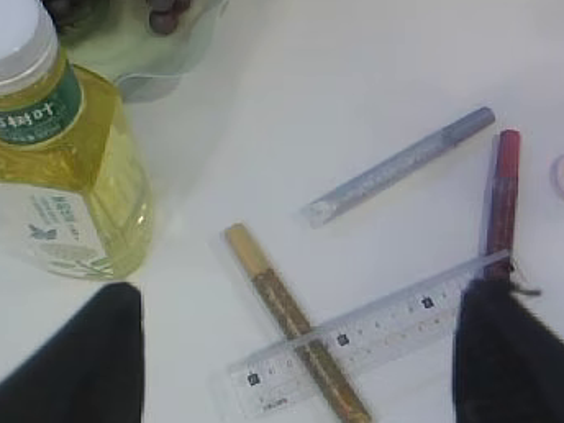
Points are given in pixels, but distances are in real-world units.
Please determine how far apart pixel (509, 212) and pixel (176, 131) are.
about 20.2 cm

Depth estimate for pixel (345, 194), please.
about 46.7 cm

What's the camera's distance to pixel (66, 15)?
about 49.1 cm

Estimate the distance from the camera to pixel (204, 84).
about 50.5 cm

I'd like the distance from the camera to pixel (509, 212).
about 46.3 cm

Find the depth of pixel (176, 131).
about 49.2 cm

